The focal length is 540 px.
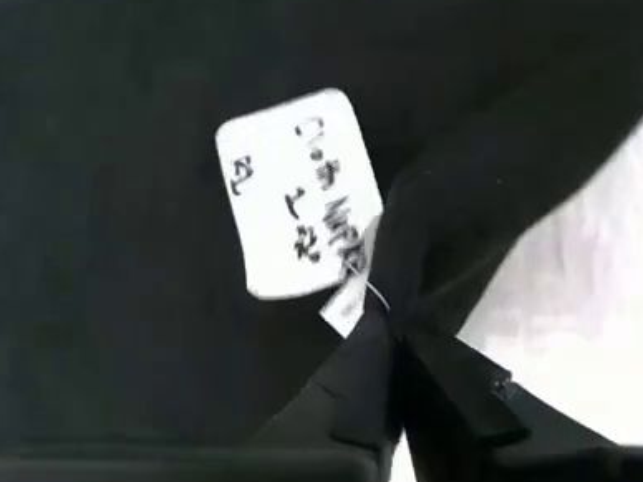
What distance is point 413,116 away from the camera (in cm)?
14.5

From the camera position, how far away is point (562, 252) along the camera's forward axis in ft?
0.47

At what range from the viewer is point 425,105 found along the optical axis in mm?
145

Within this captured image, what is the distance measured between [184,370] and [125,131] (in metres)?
0.07

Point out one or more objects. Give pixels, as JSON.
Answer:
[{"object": "white tag", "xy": [300, 192]}]

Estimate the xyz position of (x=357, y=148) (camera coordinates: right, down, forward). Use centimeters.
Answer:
(0.9, -2.4, 14.2)

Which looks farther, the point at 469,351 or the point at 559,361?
the point at 559,361

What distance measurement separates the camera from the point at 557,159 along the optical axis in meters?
0.14

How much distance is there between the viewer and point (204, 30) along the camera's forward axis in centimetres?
15.1

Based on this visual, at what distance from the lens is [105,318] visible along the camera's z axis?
16.0 centimetres

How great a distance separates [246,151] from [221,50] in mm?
30

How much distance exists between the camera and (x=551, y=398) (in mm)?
146

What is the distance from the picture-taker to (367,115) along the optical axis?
0.15 metres

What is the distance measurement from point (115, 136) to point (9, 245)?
0.05 meters

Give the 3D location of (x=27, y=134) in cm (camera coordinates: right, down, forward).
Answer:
(-8.5, -3.1, 15.9)

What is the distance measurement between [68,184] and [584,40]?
0.15 metres
